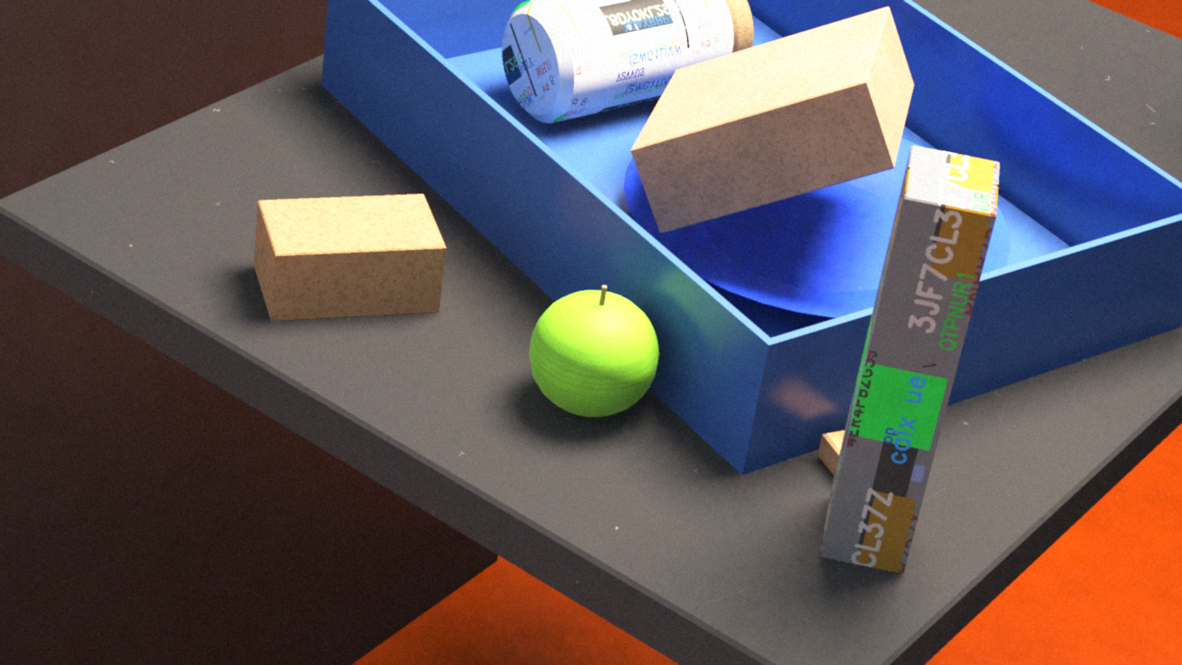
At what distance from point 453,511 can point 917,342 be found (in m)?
0.24

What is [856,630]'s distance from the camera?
1083mm

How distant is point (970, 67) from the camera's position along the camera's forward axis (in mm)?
1406

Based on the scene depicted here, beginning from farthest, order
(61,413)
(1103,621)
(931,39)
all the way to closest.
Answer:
(1103,621) > (61,413) > (931,39)

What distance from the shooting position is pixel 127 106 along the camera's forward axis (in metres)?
1.56

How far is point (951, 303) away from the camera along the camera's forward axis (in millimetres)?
1038

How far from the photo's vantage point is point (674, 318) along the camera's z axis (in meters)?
1.18

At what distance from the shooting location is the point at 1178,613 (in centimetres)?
232.3

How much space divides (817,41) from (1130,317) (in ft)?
0.72

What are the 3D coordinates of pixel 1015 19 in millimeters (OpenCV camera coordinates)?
(276, -203, 1610)

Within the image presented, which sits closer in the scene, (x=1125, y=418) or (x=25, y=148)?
(x=1125, y=418)

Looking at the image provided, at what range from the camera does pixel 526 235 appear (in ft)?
4.18

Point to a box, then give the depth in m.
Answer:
(348, 256), 1.210 m

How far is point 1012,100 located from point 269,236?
1.434ft

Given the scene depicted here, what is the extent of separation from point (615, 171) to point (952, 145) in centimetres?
20.4

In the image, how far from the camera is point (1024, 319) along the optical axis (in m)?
1.23

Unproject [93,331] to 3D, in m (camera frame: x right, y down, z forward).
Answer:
(-0.327, -0.001, 1.628)

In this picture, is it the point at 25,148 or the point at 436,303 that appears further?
the point at 25,148
